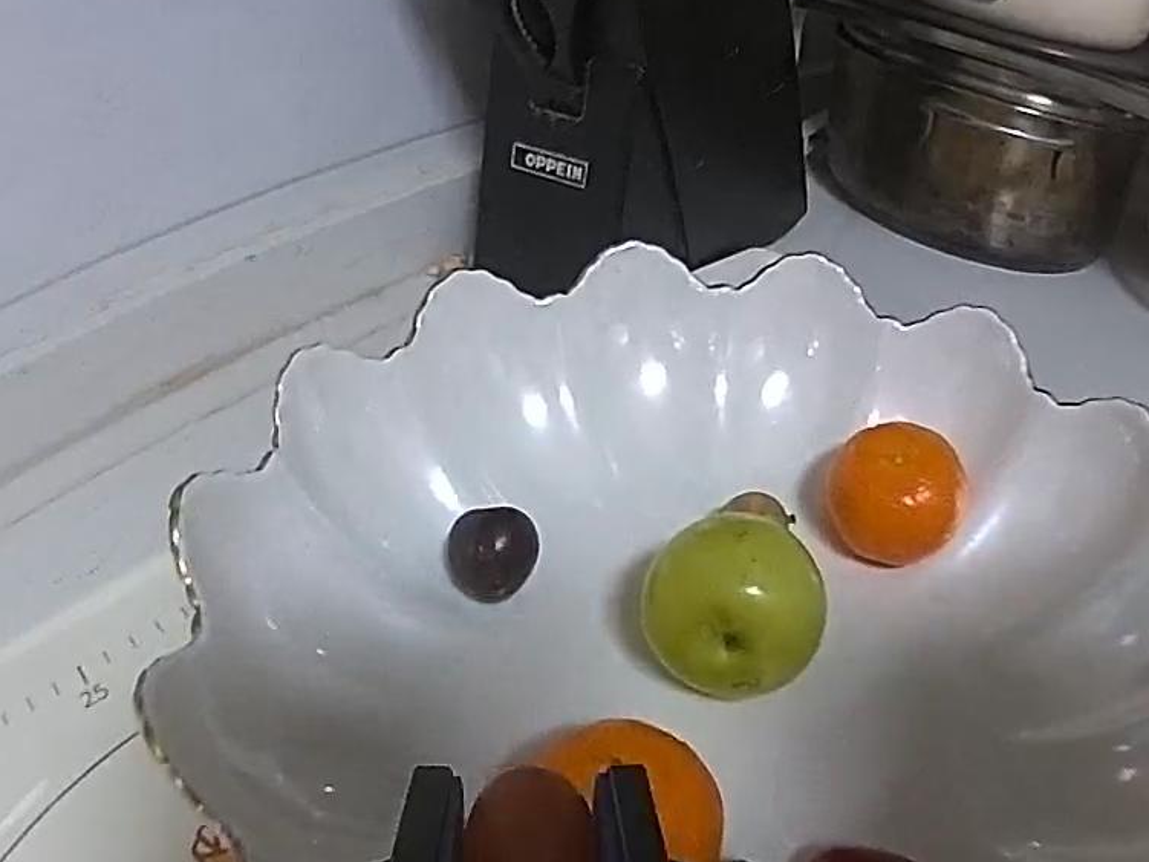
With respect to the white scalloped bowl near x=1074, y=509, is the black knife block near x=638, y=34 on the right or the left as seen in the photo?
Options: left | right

left

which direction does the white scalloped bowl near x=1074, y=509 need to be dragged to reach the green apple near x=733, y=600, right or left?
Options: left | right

left

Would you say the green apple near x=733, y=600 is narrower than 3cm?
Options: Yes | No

No

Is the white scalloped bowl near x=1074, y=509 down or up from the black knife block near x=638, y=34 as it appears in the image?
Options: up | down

down

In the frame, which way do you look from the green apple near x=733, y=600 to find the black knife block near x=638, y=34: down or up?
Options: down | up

up

